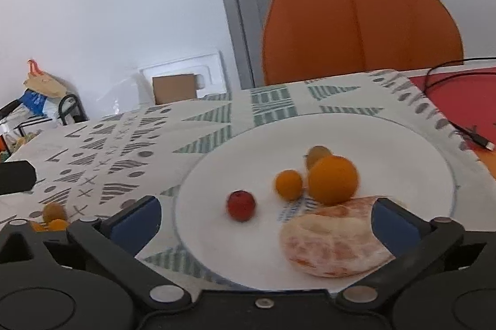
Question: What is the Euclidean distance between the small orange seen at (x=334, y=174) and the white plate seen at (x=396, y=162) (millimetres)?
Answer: approx. 61 mm

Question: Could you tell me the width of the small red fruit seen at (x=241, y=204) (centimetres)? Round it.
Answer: approx. 2 cm

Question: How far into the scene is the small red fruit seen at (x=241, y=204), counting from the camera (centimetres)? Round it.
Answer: approx. 25 cm

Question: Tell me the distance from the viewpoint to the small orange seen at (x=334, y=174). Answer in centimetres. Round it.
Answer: approx. 23 cm

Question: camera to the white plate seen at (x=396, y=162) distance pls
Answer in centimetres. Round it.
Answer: approx. 26 cm

